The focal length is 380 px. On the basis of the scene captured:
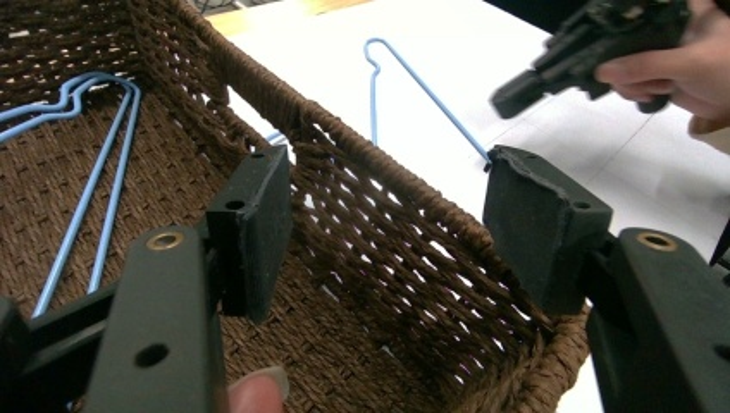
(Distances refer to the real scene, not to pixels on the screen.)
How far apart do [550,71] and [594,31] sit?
0.143 ft

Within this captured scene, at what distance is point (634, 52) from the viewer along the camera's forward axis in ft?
0.871

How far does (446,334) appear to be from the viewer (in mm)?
170

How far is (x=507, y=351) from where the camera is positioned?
14.5 cm

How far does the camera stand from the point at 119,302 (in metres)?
0.059

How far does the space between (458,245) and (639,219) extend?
0.275 m

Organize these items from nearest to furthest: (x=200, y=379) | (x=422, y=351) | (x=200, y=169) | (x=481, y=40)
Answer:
1. (x=200, y=379)
2. (x=422, y=351)
3. (x=200, y=169)
4. (x=481, y=40)

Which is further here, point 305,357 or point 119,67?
point 119,67

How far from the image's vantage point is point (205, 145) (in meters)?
0.300

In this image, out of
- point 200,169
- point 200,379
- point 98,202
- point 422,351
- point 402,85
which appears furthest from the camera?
point 402,85

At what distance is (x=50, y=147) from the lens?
28.0 cm

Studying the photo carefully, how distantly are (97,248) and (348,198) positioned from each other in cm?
17.0

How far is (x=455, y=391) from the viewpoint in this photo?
0.618 feet

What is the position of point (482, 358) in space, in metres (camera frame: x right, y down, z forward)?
(0.050, 0.065, 0.158)

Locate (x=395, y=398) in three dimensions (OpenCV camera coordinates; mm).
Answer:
(16, 103, 201)

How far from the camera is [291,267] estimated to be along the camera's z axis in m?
0.243

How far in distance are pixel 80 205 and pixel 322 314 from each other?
0.581 ft

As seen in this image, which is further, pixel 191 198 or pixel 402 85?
pixel 402 85

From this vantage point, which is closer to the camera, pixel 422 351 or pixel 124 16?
pixel 422 351

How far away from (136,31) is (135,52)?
0.029 m

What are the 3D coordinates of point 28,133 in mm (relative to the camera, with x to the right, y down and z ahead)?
(-258, -56, 284)

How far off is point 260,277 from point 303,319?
0.148 meters

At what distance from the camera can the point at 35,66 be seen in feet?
0.931
